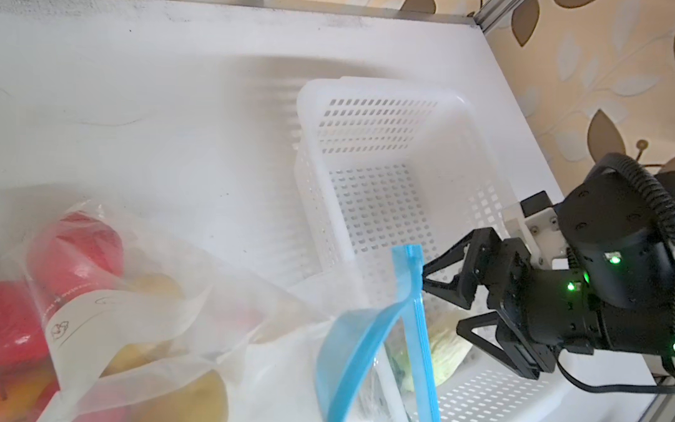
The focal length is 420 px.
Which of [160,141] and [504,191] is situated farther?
[504,191]

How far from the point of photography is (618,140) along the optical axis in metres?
0.749

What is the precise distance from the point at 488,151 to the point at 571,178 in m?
0.409

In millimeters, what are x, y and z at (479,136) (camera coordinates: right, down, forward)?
(177, -86, 524)

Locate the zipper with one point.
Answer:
[424,364]

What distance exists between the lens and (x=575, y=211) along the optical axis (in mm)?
260

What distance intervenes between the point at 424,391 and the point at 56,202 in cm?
34.1

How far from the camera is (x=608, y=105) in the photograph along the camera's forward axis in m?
0.753

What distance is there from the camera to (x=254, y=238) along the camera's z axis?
1.402 feet

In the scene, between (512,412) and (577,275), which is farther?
(512,412)

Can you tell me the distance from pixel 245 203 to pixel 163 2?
0.789 ft

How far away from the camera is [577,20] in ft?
2.523

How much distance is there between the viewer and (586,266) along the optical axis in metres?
0.254

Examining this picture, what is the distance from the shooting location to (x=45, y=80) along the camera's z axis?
15.02 inches

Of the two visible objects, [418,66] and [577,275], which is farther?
[418,66]

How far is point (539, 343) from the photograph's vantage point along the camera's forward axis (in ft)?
1.072

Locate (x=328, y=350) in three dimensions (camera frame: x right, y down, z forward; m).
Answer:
(-0.002, 0.035, 0.112)

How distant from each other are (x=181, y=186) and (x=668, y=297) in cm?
38.8

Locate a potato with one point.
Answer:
(180, 420)
